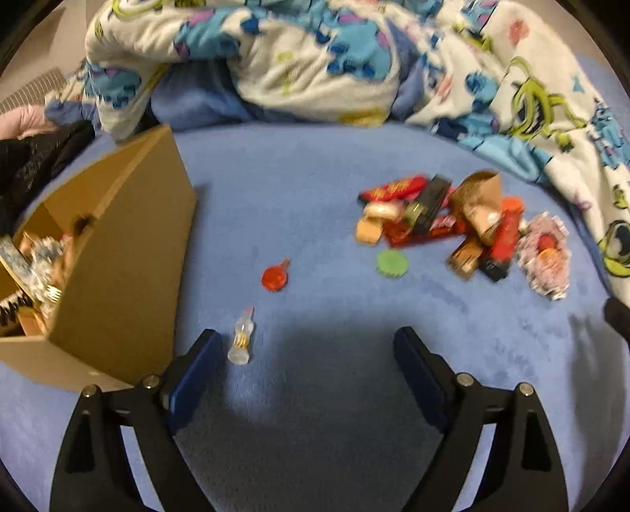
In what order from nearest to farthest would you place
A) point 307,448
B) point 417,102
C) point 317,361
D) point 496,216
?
point 307,448
point 317,361
point 496,216
point 417,102

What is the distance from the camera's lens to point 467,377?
66mm

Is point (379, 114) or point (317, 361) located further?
point (379, 114)

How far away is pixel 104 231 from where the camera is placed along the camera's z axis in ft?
0.239

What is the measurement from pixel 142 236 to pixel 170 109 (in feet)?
1.199

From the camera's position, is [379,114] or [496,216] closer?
[496,216]

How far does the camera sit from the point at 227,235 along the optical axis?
0.558ft

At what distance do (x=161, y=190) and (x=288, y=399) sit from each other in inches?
5.71

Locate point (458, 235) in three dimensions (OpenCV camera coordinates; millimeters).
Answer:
(117, -22, 163)

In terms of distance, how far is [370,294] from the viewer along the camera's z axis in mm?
135

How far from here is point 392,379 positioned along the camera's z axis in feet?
0.342

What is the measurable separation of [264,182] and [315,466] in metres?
0.215

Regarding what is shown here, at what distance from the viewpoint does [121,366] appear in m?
0.069

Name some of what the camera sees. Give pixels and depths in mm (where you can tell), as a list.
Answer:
- green disc (390, 262): 145 mm
- red token (274, 276): 139 mm
- cardboard box (130, 252): 92 mm
- small clear vial (242, 338)

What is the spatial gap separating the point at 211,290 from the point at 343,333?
0.083 m

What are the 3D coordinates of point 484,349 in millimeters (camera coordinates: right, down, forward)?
(102, 49, 106)

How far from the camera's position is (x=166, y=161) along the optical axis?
5.52 inches

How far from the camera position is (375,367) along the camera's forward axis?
0.357ft
